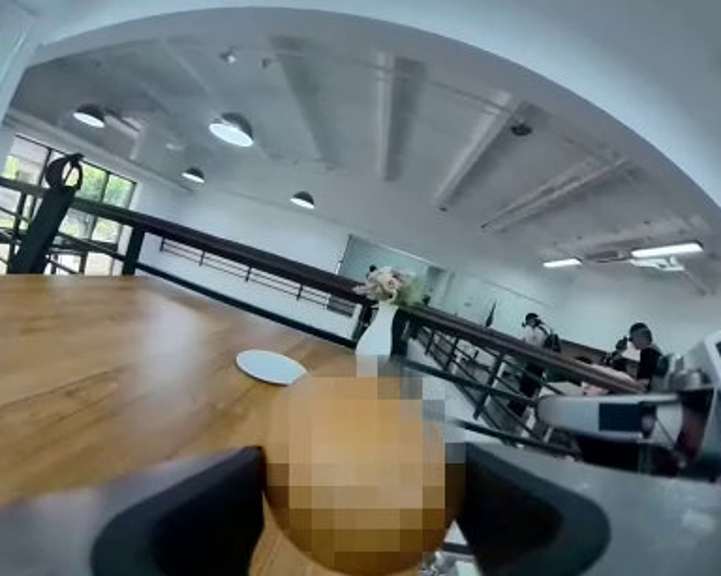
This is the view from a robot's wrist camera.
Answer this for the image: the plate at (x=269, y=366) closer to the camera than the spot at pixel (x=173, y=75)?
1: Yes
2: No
1
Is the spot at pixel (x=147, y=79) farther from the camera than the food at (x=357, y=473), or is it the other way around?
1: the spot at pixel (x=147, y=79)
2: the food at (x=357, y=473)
1
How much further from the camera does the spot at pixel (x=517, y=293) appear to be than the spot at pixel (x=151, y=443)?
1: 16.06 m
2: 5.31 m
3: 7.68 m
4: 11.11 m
2
